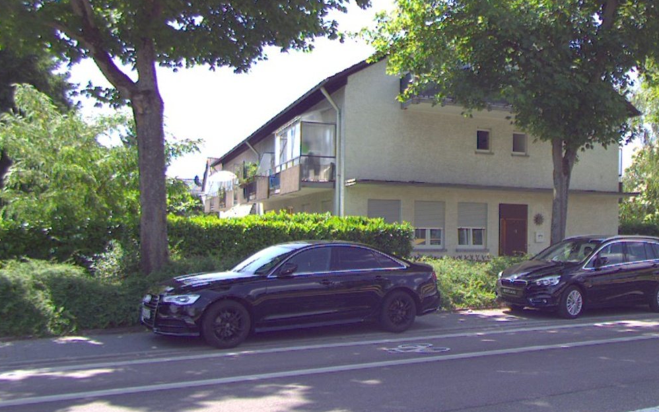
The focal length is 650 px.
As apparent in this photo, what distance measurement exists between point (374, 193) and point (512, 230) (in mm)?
5879

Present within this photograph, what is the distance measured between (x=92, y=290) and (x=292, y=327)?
3457 millimetres

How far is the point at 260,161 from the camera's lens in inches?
1261

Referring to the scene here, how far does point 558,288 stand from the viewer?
1234 centimetres

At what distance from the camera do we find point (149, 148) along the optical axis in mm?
12186

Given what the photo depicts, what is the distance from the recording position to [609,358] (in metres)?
7.56

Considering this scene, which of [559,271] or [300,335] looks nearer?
[300,335]

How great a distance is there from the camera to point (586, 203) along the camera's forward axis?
84.7 feet

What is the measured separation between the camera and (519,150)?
24916 millimetres

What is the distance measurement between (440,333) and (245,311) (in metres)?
2.92

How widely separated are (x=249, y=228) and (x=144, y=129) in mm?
4990

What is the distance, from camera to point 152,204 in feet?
40.0

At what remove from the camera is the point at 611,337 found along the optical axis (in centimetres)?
919

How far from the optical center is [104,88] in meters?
13.1

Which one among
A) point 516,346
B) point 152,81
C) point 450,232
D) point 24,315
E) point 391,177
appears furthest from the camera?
point 450,232

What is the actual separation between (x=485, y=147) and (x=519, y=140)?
1.75 m

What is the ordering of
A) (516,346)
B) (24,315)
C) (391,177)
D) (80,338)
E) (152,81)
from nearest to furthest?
(516,346), (80,338), (24,315), (152,81), (391,177)

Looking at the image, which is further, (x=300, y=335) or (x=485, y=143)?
(x=485, y=143)

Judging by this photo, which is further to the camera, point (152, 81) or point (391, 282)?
point (152, 81)

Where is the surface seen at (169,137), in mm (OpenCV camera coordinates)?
(-3800, -1574, 16102)

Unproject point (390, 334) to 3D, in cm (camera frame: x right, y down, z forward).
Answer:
(95, 189, 985)

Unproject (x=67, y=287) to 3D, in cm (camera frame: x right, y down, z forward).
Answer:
(-428, 130, 1106)

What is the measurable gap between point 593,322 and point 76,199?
40.2ft
